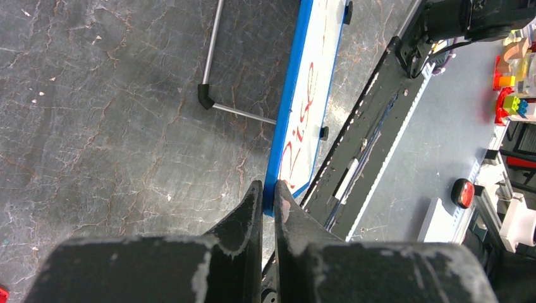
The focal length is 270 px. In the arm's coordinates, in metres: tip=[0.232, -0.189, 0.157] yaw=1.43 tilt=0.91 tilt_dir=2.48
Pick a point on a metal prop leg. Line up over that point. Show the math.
Metal prop leg: at (207, 102)
Spot straight below the gripper: (189, 154)
Gap right in the image ≈ 0.020 m
Gap up in the image ≈ 0.052 m
Image right, in the arm's axes = (cos(yaw), sin(yaw)) = (cos(1.43), sin(1.43)) = (0.140, 0.990)
Image up, in the arm's axes = (-sin(yaw), cos(yaw)) = (-0.990, 0.140)
Move = gap right × image right + gap up × image up = 0.020 × (0.140, 0.990) + 0.052 × (-0.990, 0.140) = (-0.049, 0.027) m
Target = tip + move = (0.232, -0.189) + (-0.049, 0.027) = (0.183, -0.162) m
Distance to move = √((-0.049)² + 0.027²) = 0.056 m
Lined up already (within 0.02 m)? 0.056 ≥ 0.02, so no
